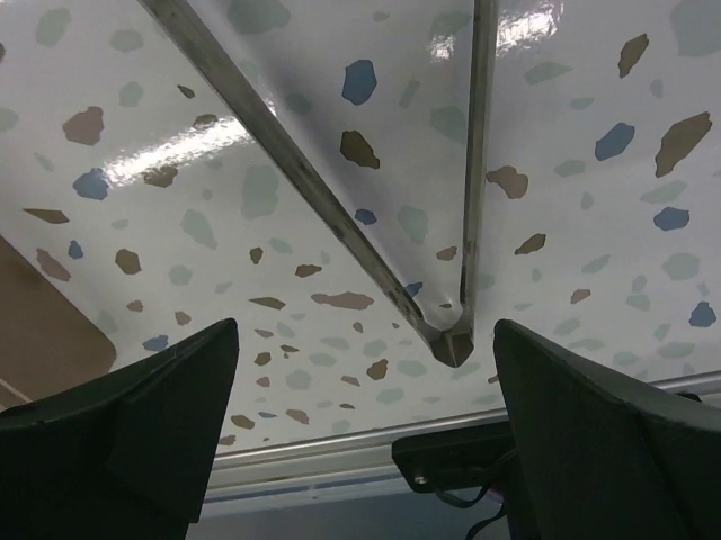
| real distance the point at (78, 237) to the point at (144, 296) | 4 cm. |
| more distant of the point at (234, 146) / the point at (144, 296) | The point at (144, 296). |
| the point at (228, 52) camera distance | 15 cm. |
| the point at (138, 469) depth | 8 cm. |
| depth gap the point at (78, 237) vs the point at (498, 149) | 3 cm. |
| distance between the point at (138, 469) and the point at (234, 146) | 13 cm. |
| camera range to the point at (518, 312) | 23 cm. |
